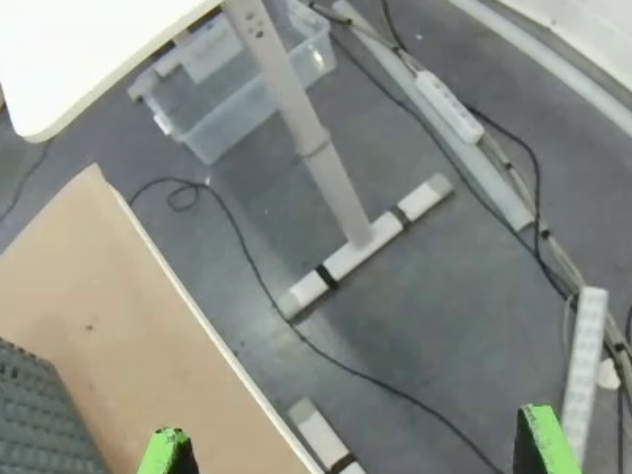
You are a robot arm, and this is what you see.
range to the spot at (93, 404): 0.4 m.
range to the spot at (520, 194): 1.3 m.
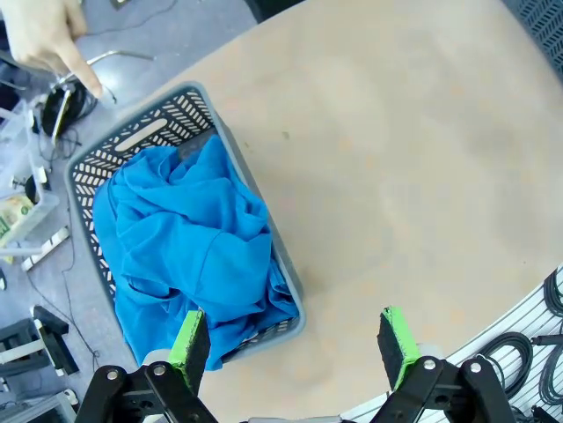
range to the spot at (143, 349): 0.3 m.
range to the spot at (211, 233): 0.3 m.
